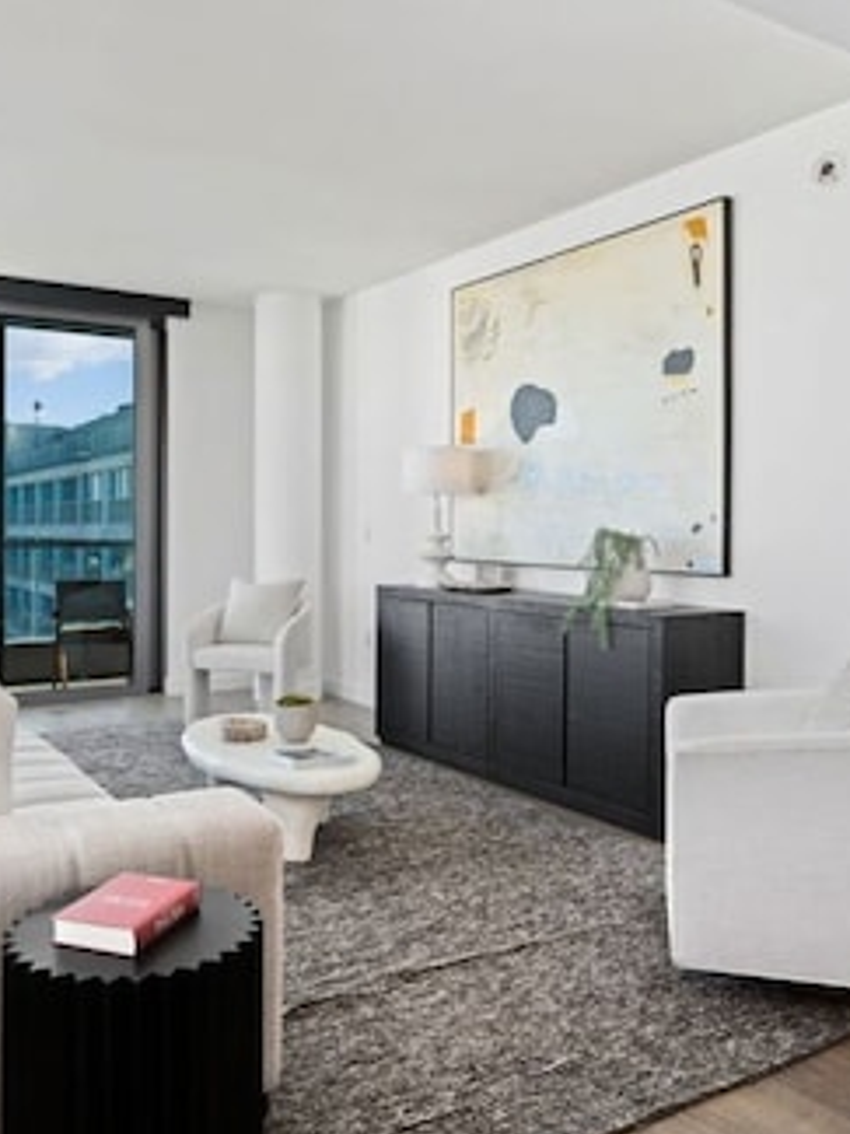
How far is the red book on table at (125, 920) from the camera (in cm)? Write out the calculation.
Edges: (52, 942), (199, 885)
Real size ≈ 23.8 cm
Apparent size = √((199 - 52)² + (942 - 885)²) = 158 px
Focal length ≈ 1040 px
Depth = focal length × real size / apparent size = 1040 × 23.8 / 158 = 156.7 cm
